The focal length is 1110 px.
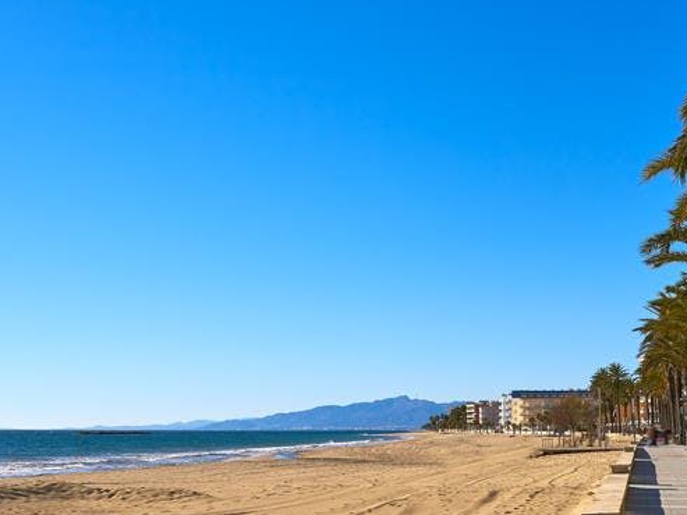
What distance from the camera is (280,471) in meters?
60.7

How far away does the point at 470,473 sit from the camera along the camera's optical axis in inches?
1857

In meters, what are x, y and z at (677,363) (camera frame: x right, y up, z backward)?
(19.08, -6.06, -62.58)

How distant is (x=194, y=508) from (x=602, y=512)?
19.2m

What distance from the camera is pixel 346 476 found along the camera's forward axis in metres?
51.6

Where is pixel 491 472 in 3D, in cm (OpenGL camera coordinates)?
(635, -910, -4781)

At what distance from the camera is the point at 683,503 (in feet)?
76.4

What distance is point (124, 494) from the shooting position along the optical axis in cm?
3956

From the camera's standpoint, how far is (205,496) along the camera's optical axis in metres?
38.8

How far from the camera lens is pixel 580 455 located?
66.1 metres

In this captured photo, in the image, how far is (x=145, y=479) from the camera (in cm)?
5180

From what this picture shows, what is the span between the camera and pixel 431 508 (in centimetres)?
2758

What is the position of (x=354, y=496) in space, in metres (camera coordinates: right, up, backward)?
(0.40, -7.14, -34.26)
